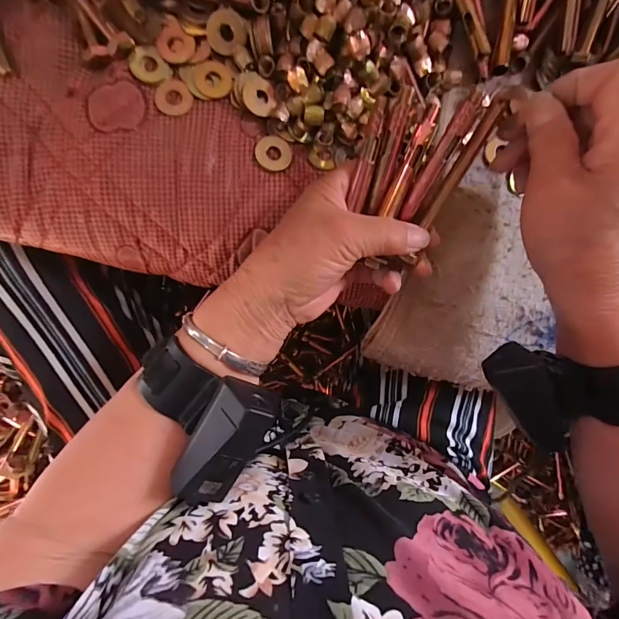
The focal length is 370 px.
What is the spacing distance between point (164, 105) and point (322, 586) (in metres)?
0.29

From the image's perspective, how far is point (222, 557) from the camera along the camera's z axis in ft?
0.60

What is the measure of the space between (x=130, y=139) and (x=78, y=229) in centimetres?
6.9

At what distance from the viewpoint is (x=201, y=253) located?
269mm

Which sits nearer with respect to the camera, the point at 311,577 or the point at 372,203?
the point at 311,577

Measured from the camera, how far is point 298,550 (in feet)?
0.62

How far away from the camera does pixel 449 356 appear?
30.3 centimetres

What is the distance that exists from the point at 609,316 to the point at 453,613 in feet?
0.54

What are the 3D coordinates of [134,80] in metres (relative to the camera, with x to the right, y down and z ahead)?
(-0.114, -0.150, 0.245)

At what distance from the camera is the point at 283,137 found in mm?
262

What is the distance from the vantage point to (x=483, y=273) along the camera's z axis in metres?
0.28

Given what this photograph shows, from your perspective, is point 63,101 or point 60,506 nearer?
point 60,506

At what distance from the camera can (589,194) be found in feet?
0.60

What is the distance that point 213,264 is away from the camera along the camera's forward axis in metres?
0.27

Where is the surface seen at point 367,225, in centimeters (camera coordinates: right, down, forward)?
(3.3, -4.8, 21.1)

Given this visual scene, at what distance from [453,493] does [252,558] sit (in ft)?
0.46

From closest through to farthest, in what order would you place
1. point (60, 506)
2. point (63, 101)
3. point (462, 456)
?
1. point (60, 506)
2. point (63, 101)
3. point (462, 456)

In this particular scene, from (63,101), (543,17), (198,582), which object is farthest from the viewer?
(543,17)

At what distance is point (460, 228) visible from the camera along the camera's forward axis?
0.885 feet

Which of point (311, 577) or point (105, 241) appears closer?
point (311, 577)

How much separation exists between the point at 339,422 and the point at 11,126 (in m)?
0.32

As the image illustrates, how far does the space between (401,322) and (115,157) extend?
0.762ft

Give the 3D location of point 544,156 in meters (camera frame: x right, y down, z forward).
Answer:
(0.126, -0.082, 0.201)
